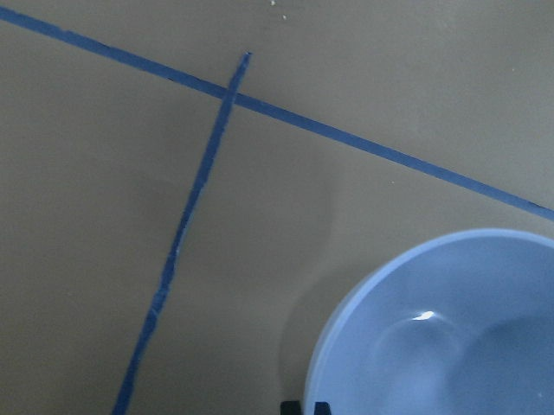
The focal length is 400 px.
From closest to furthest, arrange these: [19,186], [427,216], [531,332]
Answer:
[531,332] → [19,186] → [427,216]

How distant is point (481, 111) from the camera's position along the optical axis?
1.211 feet

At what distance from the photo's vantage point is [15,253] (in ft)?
0.962

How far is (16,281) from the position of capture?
0.293 meters

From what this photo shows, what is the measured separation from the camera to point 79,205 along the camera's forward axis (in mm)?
301

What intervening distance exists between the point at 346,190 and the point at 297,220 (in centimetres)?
5.0

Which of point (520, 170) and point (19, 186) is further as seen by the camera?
point (520, 170)

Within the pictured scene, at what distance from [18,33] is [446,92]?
35.3cm

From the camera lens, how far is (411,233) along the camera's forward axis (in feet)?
1.152

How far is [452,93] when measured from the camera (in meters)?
0.364

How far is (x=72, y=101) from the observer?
303mm

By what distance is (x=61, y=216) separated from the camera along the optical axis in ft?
0.982

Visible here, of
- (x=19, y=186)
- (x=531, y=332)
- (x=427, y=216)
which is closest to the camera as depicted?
(x=531, y=332)

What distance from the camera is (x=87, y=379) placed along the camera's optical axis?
0.979ft

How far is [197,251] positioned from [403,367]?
171 millimetres

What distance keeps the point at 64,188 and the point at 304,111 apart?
19.7 cm

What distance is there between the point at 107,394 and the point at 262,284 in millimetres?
142

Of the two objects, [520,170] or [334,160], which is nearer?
[334,160]

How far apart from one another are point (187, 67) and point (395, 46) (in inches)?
7.16

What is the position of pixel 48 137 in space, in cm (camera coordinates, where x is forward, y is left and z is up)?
(30.0, 17.0, 5.3)

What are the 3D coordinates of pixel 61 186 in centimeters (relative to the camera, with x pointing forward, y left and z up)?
(30.0, 16.1, 1.7)

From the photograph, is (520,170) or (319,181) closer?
(319,181)

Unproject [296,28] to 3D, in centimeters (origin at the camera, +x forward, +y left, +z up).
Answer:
(33.8, -1.6, 15.2)
